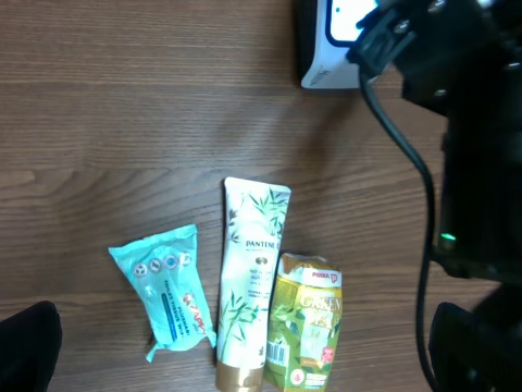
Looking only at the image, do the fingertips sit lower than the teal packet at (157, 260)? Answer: Yep.
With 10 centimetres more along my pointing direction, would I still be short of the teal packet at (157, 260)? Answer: yep
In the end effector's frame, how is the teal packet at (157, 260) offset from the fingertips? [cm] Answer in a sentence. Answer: Shift 8.0 centimetres to the left, 13.4 centimetres down and 20.9 centimetres forward.
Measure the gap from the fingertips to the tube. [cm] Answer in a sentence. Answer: The Euclidean distance from the gripper fingertips to the tube is 28.1 centimetres.
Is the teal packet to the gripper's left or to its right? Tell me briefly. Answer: The teal packet lies to the gripper's left.
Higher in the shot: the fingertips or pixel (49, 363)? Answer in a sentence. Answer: In the shot, the fingertips appear higher than pixel (49, 363).
